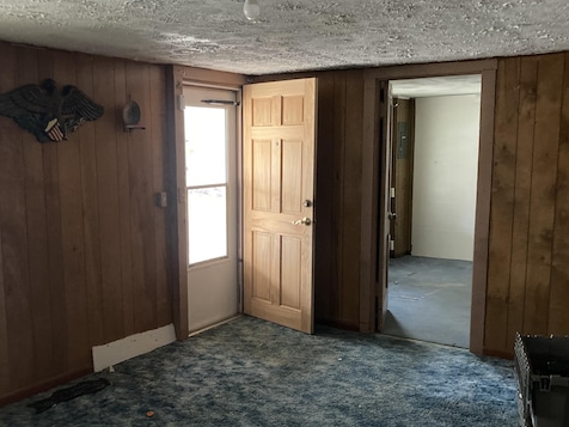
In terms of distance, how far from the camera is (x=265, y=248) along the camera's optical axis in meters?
4.96

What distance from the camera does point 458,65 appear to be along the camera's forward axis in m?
4.22

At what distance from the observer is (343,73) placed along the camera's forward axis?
470 cm

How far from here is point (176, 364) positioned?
403cm

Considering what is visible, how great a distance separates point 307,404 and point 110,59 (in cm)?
261

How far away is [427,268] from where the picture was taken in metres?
7.25

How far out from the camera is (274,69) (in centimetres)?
475

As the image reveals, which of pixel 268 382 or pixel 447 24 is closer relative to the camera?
pixel 447 24

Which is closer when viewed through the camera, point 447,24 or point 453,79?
point 447,24

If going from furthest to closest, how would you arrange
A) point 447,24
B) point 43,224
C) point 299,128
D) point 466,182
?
point 466,182 > point 299,128 > point 43,224 > point 447,24

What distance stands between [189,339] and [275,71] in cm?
234

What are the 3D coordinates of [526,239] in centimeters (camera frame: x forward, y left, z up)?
(409, -169, -19)

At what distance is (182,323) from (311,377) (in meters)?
1.22

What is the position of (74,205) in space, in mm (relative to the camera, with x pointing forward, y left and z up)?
(3650, 1370, 55)

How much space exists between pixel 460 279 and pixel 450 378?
2966mm

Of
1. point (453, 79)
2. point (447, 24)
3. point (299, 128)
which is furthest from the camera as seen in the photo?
point (453, 79)

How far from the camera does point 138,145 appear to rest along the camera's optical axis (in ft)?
13.4

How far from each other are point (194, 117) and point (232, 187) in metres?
0.74

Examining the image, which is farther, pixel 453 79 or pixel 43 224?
pixel 453 79

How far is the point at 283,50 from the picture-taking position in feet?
12.2

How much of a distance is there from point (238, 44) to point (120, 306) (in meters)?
2.00

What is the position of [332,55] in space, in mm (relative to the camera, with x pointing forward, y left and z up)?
(3969, -328, 1080)

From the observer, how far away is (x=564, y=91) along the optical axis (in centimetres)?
388
